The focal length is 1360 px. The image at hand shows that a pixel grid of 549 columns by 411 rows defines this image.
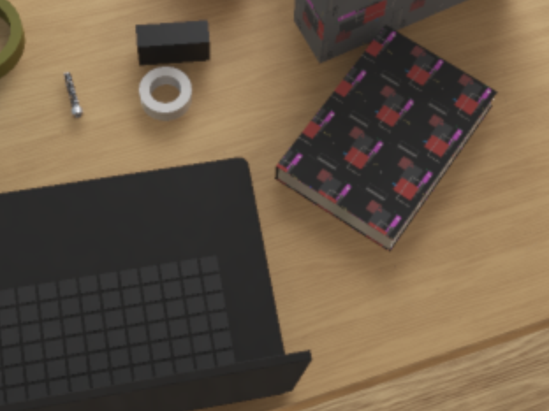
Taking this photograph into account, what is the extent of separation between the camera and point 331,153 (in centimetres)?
133.7

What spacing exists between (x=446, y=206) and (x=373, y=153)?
0.297 ft

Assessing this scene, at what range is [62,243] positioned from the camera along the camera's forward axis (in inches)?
51.67

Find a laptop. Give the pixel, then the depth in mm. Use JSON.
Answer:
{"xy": [73, 310], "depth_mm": 1285}

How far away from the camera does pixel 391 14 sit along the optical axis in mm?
1393

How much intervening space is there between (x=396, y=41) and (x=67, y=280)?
1.341 feet

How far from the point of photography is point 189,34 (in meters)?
1.379

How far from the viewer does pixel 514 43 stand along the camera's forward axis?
1.430 metres

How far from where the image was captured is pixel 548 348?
2.136 meters

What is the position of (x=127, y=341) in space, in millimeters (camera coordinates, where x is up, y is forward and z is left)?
(-125, 1275, 135)

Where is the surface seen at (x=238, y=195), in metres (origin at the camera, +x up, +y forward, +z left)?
(0.010, 1.337, 0.035)

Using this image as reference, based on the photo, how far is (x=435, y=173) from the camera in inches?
52.43

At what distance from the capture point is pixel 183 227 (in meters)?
1.322
